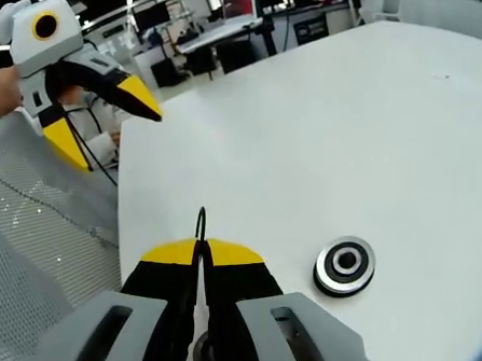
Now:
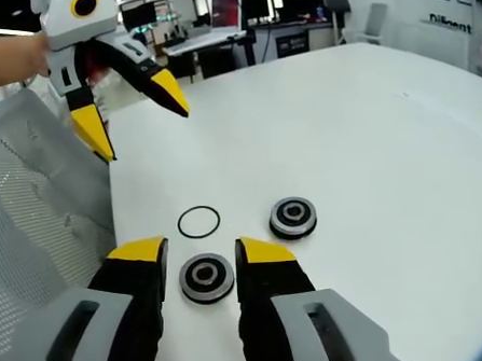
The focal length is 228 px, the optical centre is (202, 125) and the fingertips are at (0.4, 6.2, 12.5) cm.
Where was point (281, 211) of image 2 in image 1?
[331, 261]
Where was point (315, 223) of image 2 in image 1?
[372, 274]
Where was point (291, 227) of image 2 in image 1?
[343, 284]
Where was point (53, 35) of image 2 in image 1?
[20, 62]
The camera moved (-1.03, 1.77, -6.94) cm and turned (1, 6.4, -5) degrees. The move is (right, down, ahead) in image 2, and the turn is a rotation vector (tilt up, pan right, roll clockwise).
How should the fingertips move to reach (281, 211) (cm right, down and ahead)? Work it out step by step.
Match in image 1: (331, 261)
Lens distortion: too large to triangulate
Estimated depth ~ 18.5 cm
Right of the camera ~ 7.1 cm
Down from the camera ~ 7.7 cm
Offset = (right, down, depth) - fingertips = (7.1, 7.7, 18.5) - (0.4, 6.2, 12.5) = (6.7, 1.5, 6.0) cm
If I closed now, would that point be between the fingertips? no
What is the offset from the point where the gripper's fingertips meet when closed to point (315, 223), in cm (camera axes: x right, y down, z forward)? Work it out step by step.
Match in image 1: (372, 274)
Lens distortion: too large to triangulate
Estimated depth ~ 16.9 cm
Right of the camera ~ 9.9 cm
Down from the camera ~ 8.6 cm
Offset = (right, down, depth) - fingertips = (9.9, 8.6, 16.9) - (0.4, 6.2, 12.5) = (9.5, 2.4, 4.4) cm
If I closed now, would that point be between the fingertips? no
